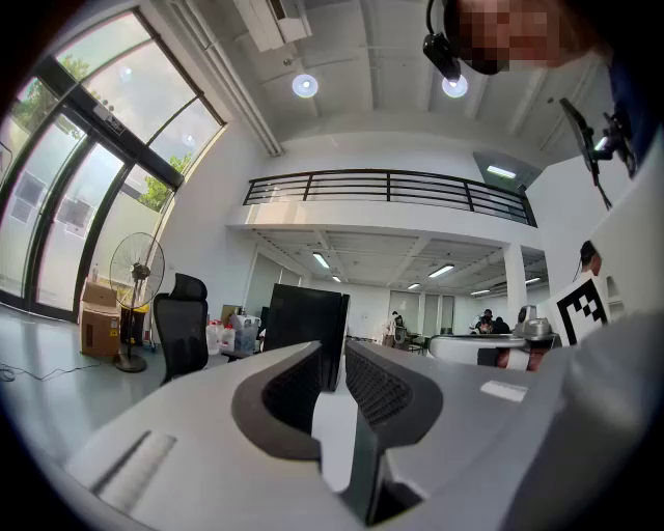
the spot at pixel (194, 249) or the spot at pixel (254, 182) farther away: The spot at pixel (254, 182).
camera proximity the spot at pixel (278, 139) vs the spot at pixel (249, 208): The spot at pixel (249, 208).
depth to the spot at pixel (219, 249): 2.81 m.
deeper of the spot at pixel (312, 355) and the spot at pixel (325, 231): The spot at pixel (325, 231).
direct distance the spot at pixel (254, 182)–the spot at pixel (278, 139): 1.40 m.
